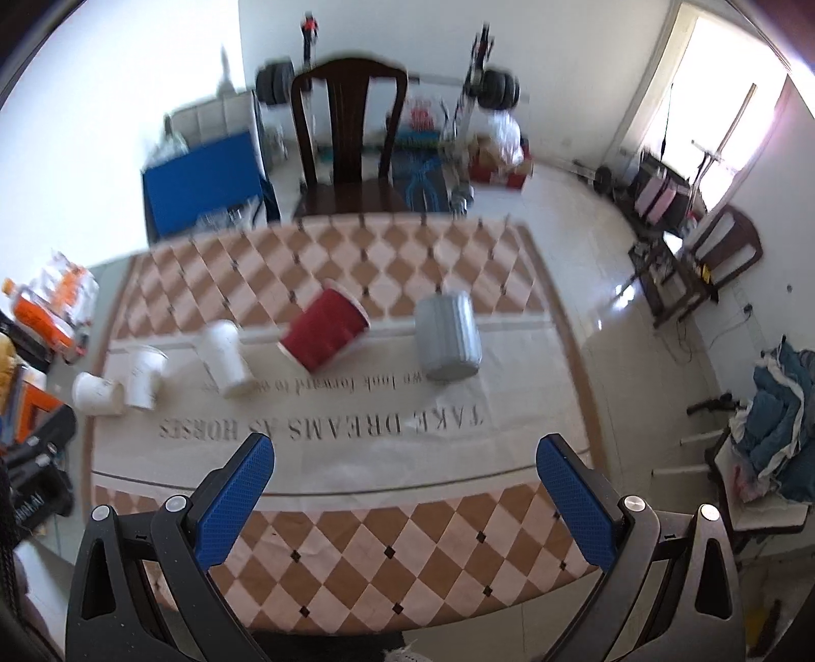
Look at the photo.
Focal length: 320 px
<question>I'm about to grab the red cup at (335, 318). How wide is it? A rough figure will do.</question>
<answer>Approximately 71 mm.</answer>
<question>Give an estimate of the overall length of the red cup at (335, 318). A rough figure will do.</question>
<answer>Approximately 110 mm.</answer>
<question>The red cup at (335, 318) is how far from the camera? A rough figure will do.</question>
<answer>Approximately 399 mm.</answer>
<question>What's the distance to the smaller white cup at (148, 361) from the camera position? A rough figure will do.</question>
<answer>Approximately 357 mm.</answer>
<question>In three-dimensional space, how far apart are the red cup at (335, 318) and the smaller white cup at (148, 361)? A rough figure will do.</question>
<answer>Approximately 305 mm.</answer>
